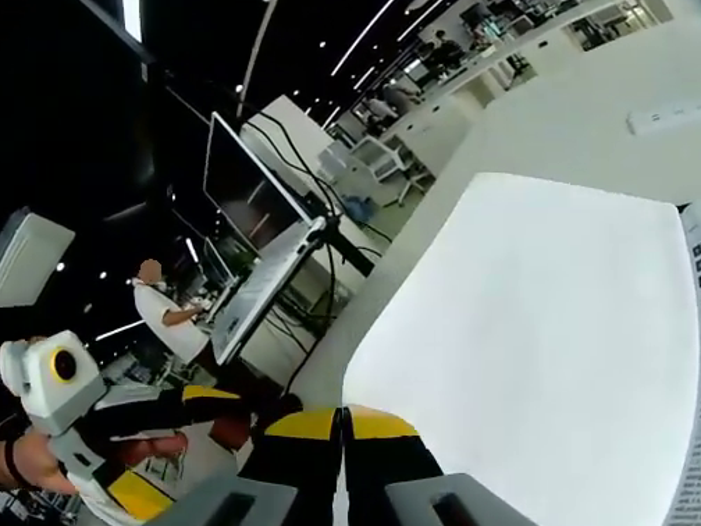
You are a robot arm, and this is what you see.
Does point (384, 142) sit beyond the 120 centimetres mark from the camera? (yes/no) yes
Assess if point (385, 476) is at a larger distance from the camera than point (413, 34). (yes/no) no
What's the depth to point (256, 159), in cm? Just the number. 39.9
How far is point (245, 330) from me, looking through this camera, in cm? Just the number. 36.6
